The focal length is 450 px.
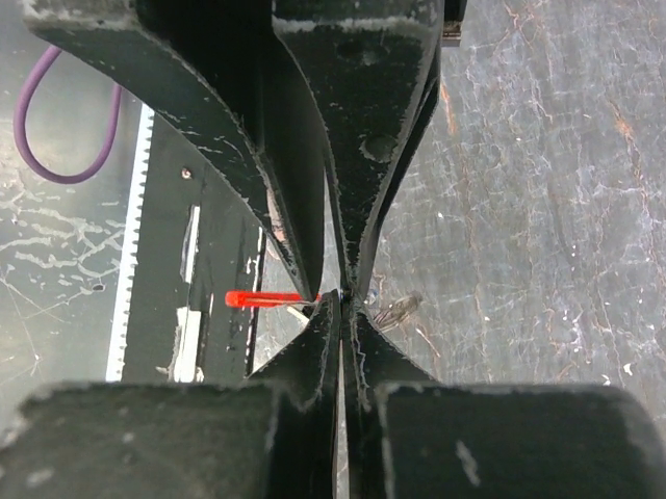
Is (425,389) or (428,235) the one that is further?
(428,235)

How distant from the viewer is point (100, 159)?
0.409 m

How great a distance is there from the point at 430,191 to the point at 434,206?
0.57 inches

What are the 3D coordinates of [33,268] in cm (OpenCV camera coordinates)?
(-27.5, 1.8, 42.1)

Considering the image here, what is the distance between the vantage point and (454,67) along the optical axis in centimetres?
43.1

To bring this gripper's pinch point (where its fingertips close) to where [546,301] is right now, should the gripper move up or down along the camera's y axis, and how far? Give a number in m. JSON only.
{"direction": "down", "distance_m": 0.032}

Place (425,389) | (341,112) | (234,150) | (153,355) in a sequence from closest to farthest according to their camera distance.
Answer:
(425,389) < (341,112) < (234,150) < (153,355)

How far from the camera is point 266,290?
421 mm

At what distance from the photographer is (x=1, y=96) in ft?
1.420

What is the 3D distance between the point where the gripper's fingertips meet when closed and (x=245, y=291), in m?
0.283

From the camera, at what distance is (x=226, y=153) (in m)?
0.107

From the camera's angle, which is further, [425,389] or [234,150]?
[234,150]

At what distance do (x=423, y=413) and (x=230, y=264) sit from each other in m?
0.401

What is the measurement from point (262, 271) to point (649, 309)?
0.367 m

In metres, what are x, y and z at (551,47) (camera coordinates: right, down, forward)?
(0.214, -0.198, 0.431)

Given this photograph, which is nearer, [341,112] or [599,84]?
[341,112]

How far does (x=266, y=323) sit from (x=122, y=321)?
13.2 cm

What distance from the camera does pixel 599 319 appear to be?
41.3 centimetres

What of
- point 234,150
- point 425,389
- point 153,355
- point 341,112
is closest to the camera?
point 425,389

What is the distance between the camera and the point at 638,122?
16.72 inches

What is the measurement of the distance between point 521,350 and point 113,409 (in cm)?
43.3

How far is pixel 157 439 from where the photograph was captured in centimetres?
3.2

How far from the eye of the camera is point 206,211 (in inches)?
16.61

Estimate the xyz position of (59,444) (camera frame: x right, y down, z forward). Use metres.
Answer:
(-0.019, 0.014, 0.032)

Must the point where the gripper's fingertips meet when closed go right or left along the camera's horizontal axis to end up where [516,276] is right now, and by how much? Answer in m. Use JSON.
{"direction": "right", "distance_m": 0.170}

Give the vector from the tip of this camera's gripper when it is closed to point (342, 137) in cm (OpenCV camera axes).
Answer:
(-0.1, -4.0, -5.8)

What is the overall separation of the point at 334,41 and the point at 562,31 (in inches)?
18.57
